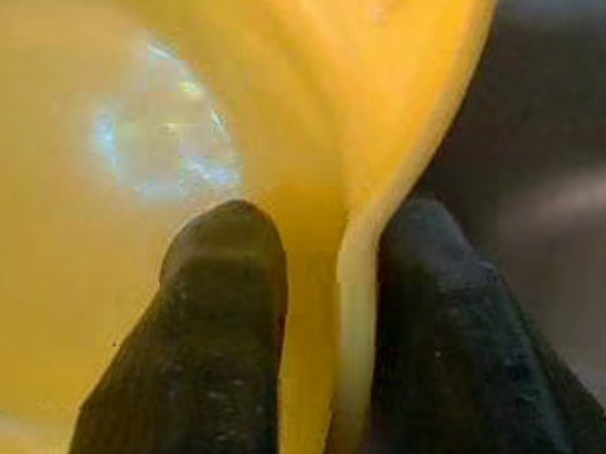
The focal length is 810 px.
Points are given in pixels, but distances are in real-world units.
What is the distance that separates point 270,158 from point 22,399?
6.0 centimetres

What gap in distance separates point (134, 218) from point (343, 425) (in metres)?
0.057

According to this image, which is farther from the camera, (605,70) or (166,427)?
(605,70)

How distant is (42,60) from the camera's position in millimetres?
117

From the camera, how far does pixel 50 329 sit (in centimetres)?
12.6

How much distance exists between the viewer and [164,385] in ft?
0.206

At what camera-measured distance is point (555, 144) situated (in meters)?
0.435

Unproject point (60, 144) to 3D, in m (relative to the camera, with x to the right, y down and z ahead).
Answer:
(-0.038, -0.013, 0.121)

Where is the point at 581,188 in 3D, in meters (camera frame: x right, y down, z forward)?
(0.151, -0.021, 0.445)

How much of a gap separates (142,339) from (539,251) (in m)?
0.400

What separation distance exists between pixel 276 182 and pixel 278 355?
43 mm

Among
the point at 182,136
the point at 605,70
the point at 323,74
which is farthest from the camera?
the point at 605,70

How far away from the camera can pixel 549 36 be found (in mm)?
398

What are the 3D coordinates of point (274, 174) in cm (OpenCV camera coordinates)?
(-0.4, -0.7, 10.9)

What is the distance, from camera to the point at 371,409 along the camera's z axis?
0.255 feet

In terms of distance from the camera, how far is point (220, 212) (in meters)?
0.091

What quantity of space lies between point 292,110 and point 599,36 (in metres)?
0.335

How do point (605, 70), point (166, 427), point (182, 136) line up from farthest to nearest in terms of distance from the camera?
point (605, 70) → point (182, 136) → point (166, 427)

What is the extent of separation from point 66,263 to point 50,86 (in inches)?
1.10

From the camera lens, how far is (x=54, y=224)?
123mm

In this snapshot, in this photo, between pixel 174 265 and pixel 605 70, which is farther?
pixel 605 70

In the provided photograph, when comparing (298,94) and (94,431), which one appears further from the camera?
(298,94)

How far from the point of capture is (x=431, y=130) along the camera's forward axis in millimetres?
76
